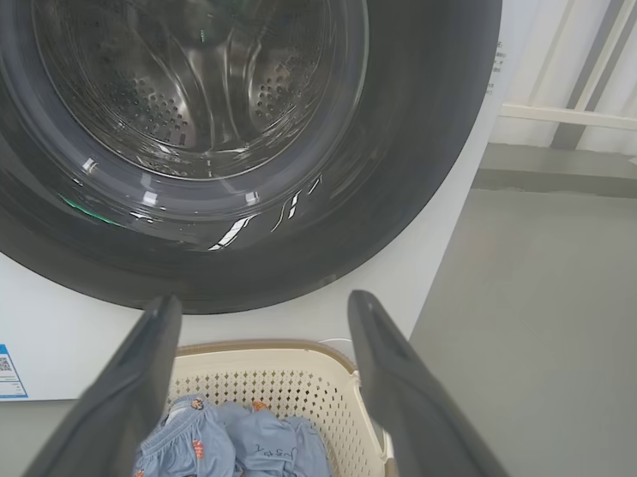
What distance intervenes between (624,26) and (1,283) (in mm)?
1593

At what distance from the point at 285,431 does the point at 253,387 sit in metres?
0.079

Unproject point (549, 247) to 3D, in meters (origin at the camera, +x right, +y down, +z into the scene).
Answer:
(0.548, 0.020, 1.068)

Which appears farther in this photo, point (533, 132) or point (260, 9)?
point (533, 132)

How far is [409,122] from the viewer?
14.20 inches

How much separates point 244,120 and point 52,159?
0.177 meters

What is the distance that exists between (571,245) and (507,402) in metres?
0.582

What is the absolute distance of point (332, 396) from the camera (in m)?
0.532

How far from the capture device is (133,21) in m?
0.333

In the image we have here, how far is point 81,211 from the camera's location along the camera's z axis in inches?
14.34

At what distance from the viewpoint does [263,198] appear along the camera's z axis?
0.425 metres

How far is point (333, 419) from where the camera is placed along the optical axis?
529mm

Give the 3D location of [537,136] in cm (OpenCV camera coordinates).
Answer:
(74.6, -35.1, 152.1)

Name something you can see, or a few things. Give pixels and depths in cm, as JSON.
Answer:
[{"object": "basket", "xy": [277, 351], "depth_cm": 53.2}]

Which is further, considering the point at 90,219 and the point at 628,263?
the point at 628,263

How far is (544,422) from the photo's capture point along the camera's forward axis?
2.135 ft

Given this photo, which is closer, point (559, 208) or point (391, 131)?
point (391, 131)

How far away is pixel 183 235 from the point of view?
1.313 feet
